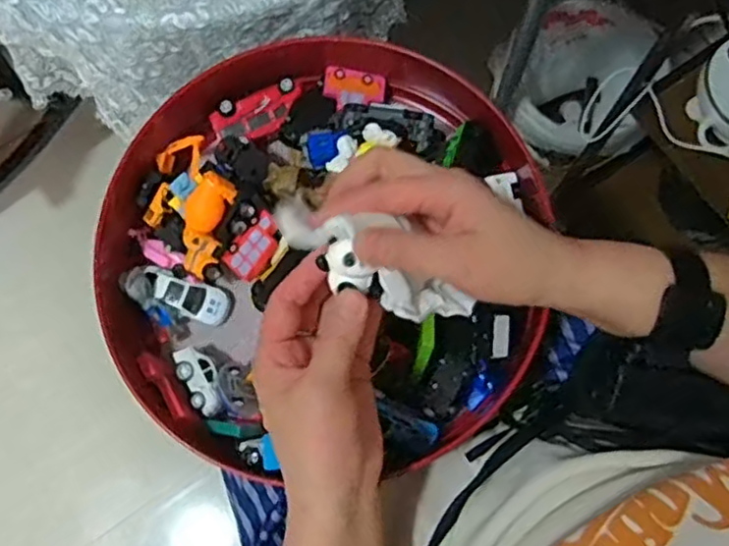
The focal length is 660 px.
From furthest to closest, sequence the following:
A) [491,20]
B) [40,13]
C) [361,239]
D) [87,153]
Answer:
[87,153] → [491,20] → [40,13] → [361,239]

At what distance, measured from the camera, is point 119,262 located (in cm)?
49.2

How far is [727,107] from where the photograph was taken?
2.366 ft

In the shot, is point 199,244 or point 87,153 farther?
point 87,153

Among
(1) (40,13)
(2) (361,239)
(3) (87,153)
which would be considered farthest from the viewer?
(3) (87,153)

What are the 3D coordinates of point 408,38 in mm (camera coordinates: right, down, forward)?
(71, -378, 1065)

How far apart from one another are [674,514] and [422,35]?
0.897 meters

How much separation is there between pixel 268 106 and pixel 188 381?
221 millimetres

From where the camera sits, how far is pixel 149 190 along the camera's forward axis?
513 millimetres

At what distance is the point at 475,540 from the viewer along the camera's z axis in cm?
37.9

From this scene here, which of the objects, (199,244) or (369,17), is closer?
(199,244)

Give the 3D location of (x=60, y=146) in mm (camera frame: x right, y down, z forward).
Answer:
(-528, -219, 1146)

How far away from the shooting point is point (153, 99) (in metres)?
0.638

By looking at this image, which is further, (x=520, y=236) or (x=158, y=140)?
(x=158, y=140)

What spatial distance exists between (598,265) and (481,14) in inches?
30.47

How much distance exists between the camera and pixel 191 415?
1.531 feet

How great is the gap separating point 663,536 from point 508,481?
4.10 inches

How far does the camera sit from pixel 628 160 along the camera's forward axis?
1053 mm

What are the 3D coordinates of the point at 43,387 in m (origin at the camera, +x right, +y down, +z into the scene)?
(-0.563, 0.201, 1.158)

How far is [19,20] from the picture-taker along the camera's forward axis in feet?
1.908

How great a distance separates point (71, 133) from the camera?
1.142 metres

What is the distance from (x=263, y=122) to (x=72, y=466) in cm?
87.3

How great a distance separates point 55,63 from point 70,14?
11.3 cm
